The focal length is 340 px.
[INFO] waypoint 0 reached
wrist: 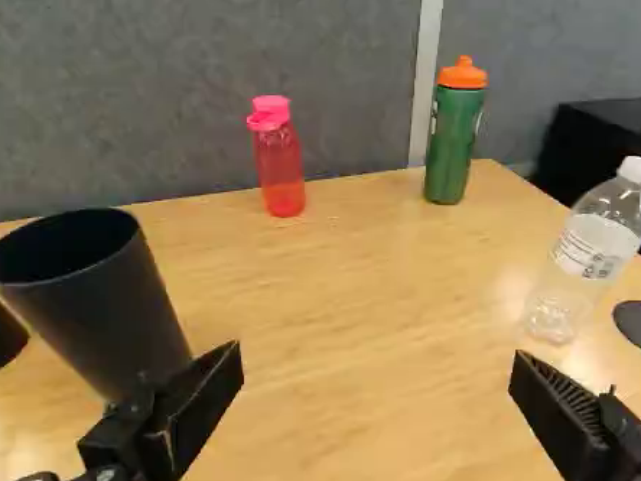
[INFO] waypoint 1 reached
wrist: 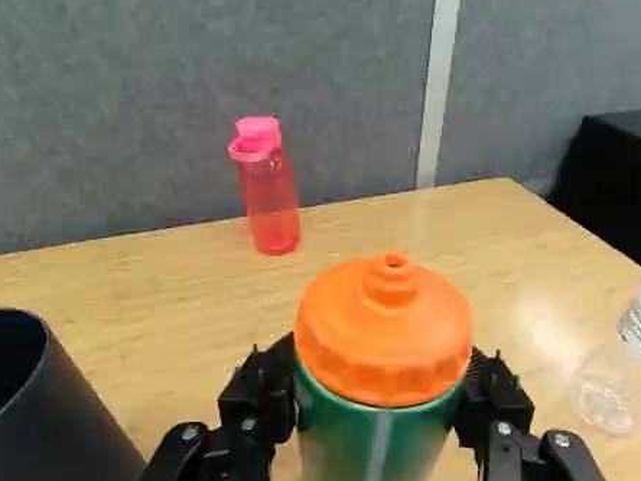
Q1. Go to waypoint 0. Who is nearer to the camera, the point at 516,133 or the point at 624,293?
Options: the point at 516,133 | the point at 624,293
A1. the point at 624,293

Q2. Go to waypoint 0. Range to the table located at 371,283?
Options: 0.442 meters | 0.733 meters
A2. 0.442 meters

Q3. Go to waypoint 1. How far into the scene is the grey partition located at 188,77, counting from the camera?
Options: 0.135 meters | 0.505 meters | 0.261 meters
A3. 0.505 meters

